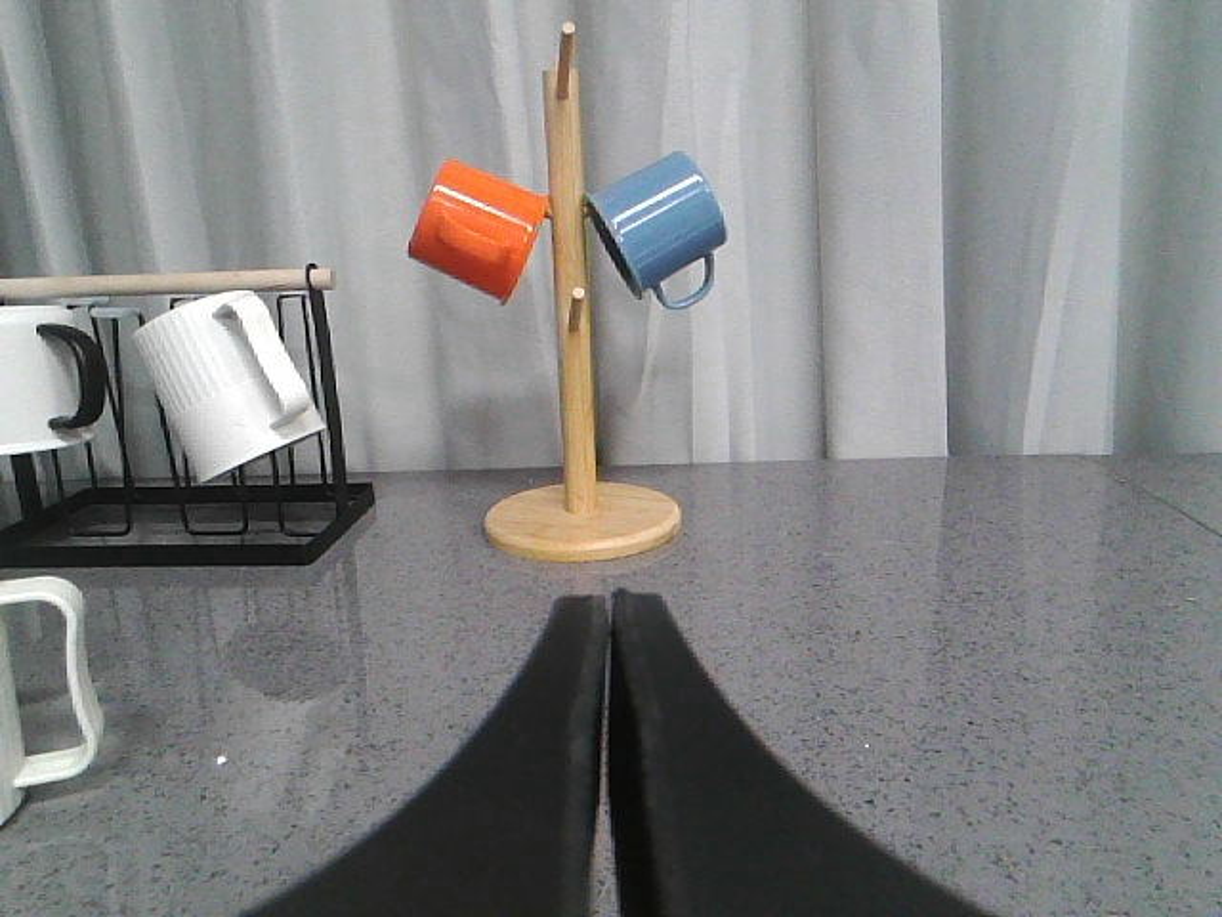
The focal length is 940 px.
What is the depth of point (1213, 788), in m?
0.34
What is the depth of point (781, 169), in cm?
73.7
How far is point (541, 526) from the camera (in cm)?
61.6
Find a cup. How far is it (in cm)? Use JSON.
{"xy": [226, 381], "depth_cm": 56.3}
